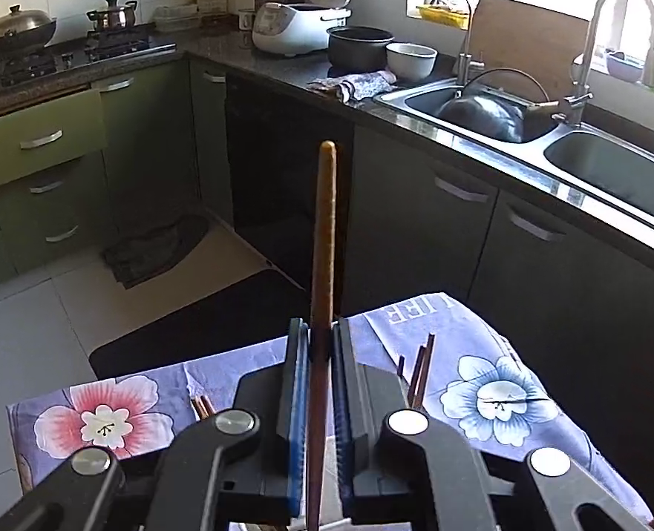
Does the camera see the double steel sink at (559, 153) from a shorter distance than the dark counter at (292, 75)? Answer yes or no.
Answer: Yes
Does the camera see the dark mat at (188, 323) from a shorter distance than point (467, 156)? Answer yes or no.
Answer: No
Does the camera see point (21, 102) from a shorter distance than point (71, 182)? Answer yes or no.
Answer: Yes
Does the camera see point (520, 90) from a shorter distance than point (142, 69)? Answer yes or no.
Answer: Yes
Does the camera see point (510, 371) from a shorter distance than the gas stove at (76, 53)? Answer yes or no.
Answer: Yes
From the camera, how far is point (28, 345)?
Answer: 1.4 m
Based on this photo, what's the distance between the dark counter at (292, 75) and the gas stove at (76, 53)?
Answer: 1.0 m
